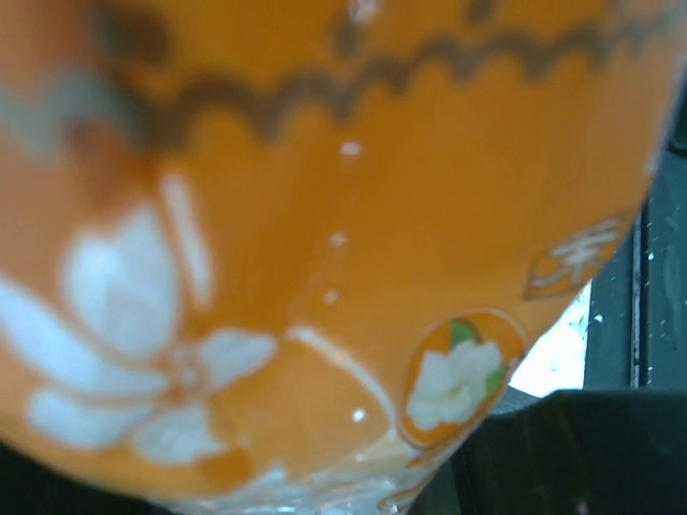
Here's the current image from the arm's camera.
the surface at 588,376 compared to the surface at 491,495, nearer	surface at 491,495
the surface at 593,368 depth (mm)	270
distance between the surface at 554,347 and the surface at 593,368 (mm)	30
sensor-to-surface at 513,391 distance (mm)	249
